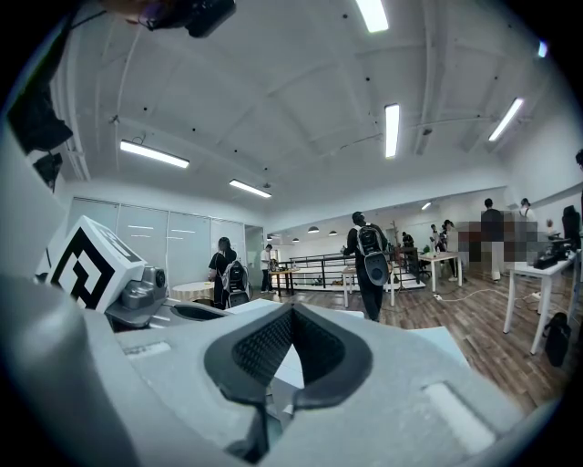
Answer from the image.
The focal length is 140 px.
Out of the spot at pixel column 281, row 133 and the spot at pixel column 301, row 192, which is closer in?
The spot at pixel column 281, row 133.
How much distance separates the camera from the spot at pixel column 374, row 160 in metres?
3.32 metres.
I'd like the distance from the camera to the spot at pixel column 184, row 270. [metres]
2.67 metres.
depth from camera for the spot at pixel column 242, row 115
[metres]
2.05 metres.
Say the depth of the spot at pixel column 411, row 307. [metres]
1.81 metres.
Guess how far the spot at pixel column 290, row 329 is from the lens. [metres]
0.10 metres.
